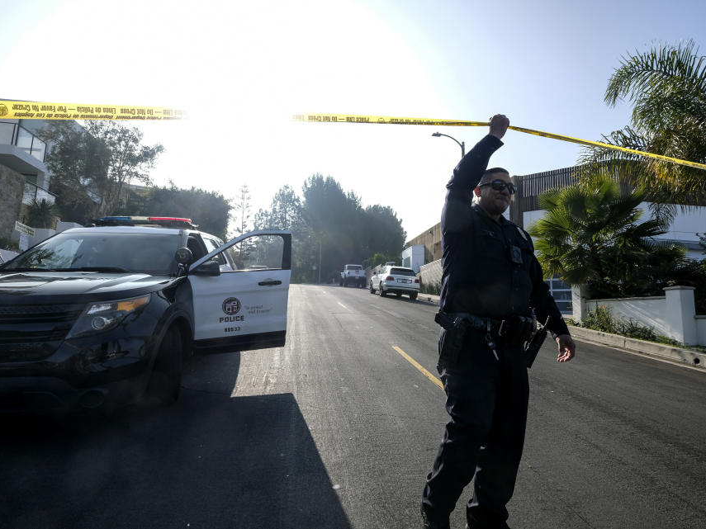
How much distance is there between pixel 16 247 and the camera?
58.2 ft

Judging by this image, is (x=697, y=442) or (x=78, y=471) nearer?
(x=78, y=471)

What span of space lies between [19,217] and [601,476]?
78.9 feet

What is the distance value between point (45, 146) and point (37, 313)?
31363mm

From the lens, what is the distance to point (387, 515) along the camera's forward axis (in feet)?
8.77

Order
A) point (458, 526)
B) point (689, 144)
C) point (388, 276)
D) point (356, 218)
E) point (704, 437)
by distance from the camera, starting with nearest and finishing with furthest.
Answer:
point (458, 526), point (704, 437), point (689, 144), point (388, 276), point (356, 218)

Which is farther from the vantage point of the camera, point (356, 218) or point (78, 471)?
point (356, 218)

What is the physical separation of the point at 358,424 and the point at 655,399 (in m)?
3.70

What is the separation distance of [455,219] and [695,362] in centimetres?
846

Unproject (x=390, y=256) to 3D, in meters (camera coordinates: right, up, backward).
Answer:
(4.73, 1.05, -62.09)

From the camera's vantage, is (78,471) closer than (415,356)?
Yes

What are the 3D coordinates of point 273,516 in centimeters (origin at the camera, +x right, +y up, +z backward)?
(-43, -136, -261)

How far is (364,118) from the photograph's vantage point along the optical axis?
6.66 m

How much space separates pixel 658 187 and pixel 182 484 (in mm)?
10929

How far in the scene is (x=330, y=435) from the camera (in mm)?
3934

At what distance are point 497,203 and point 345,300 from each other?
18.4 meters

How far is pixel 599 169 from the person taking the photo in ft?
39.2

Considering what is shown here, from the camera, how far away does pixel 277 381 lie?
5.75m

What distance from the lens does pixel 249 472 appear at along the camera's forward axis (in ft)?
10.4

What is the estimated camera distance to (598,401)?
539 cm

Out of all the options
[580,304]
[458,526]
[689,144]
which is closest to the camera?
[458,526]

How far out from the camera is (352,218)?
66.2 metres

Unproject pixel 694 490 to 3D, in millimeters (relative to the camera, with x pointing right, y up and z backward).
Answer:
(2198, -1459, -3184)
